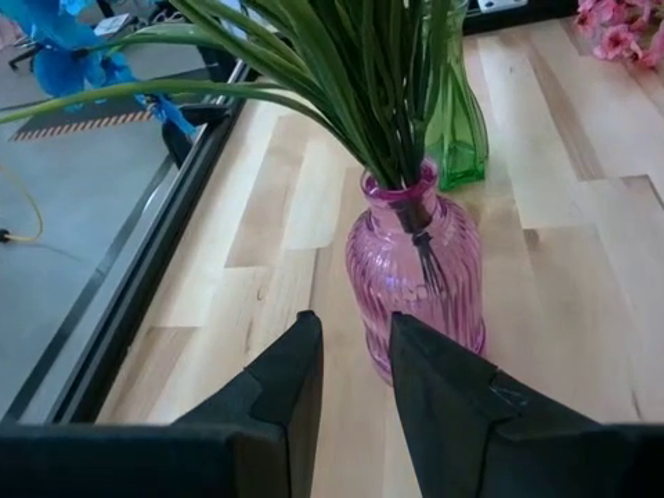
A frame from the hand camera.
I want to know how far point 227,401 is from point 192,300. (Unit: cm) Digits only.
28.3
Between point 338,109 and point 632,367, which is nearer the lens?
point 338,109
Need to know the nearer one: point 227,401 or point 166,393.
point 227,401
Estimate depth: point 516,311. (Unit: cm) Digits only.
26.5
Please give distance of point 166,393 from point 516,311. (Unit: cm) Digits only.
22.1
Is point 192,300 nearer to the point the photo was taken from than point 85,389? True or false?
false
